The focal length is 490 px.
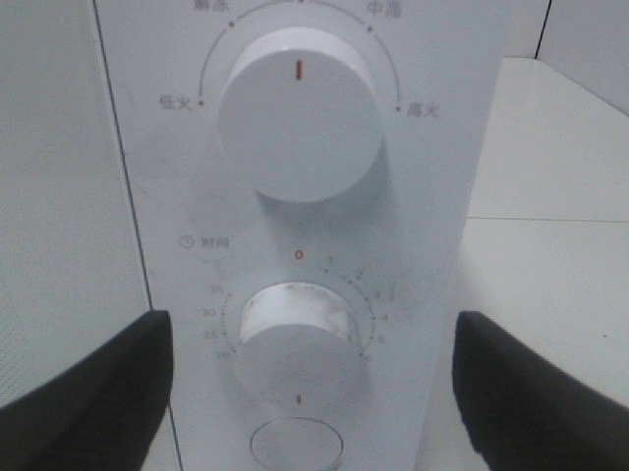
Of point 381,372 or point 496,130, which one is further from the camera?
point 496,130

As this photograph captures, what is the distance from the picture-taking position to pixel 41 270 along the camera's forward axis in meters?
0.149

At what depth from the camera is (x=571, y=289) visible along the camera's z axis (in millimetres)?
356

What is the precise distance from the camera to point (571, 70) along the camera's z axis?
0.819 metres

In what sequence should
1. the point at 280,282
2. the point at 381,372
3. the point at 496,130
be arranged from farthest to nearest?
the point at 496,130, the point at 381,372, the point at 280,282

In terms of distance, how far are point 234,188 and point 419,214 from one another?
5.2cm

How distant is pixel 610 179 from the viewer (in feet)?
1.687

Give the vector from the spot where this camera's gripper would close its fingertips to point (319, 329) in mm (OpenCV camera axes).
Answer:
(1, 0, 17)

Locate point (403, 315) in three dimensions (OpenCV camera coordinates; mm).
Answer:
(28, 32, 157)

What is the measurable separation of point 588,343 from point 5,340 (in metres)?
0.313

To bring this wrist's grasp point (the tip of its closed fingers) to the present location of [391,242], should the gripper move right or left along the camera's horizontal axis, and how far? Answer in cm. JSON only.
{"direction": "right", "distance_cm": 2.2}

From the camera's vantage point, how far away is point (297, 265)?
147 mm

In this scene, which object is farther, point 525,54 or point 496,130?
point 525,54

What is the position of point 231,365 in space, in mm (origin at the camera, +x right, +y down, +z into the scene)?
(-29, 51, 169)

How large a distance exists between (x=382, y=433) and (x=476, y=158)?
0.114 m

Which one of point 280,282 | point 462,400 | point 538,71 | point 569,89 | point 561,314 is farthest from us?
point 538,71

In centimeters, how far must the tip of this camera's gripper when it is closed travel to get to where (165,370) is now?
3.5

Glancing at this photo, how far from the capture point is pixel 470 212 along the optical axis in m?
0.445

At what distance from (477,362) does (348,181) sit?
49mm

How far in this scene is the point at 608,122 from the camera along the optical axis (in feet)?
2.186

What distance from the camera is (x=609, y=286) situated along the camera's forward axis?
1.191 feet

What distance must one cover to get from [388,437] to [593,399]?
0.399 feet

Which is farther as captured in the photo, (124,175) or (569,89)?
(569,89)

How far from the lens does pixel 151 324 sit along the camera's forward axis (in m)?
0.104

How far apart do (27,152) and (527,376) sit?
129 millimetres

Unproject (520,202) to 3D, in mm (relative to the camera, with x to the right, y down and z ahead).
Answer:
(193, -14, 464)

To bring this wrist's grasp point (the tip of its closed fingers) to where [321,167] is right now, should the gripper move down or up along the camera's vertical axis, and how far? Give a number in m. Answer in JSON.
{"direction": "up", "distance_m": 0.043}
